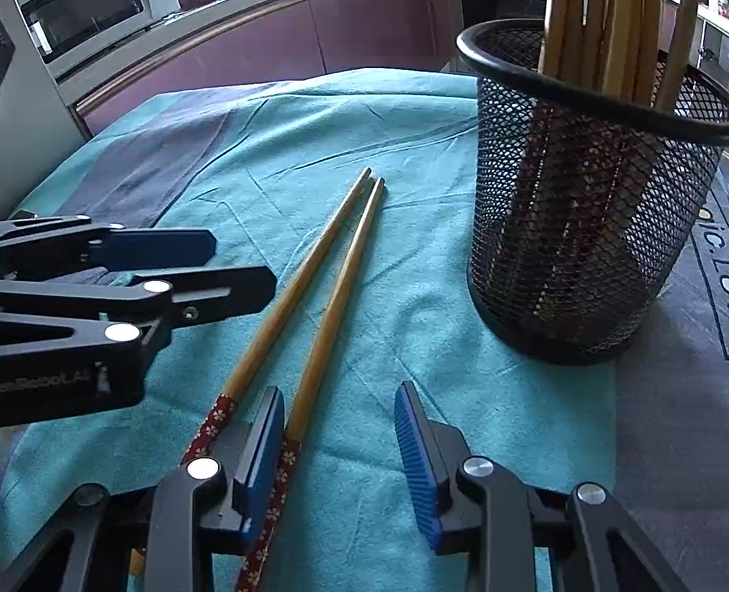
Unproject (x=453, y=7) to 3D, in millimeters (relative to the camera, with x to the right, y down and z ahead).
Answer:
(530, -1611, 1698)

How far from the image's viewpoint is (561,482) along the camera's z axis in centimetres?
10.0

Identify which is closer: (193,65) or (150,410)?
(150,410)

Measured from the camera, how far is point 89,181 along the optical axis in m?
0.284

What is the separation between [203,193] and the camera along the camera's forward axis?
225 mm

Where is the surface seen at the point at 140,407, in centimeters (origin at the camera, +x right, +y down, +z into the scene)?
(-9.1, 4.6, 13.6)

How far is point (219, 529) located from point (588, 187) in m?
0.108

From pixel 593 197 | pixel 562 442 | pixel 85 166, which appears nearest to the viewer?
pixel 593 197

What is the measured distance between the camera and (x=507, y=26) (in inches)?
4.02

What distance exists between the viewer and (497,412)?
11.9 cm

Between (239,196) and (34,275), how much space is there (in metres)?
0.131

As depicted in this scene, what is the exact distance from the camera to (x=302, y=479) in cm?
11.4

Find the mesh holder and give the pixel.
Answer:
[592,218]

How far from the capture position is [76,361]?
0.204 ft

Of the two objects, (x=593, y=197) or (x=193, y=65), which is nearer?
(x=593, y=197)

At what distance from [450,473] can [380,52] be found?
154.9 centimetres

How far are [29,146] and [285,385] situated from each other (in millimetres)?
509

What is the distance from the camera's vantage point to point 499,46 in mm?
103
